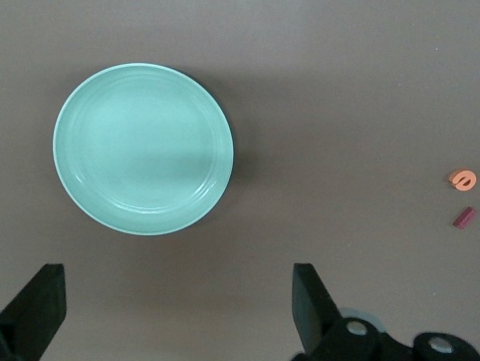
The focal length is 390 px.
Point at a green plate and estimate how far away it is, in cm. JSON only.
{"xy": [144, 152], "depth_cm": 44.3}
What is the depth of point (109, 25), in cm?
41.2
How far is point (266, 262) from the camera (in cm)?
48.2
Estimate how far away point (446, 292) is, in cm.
48.8
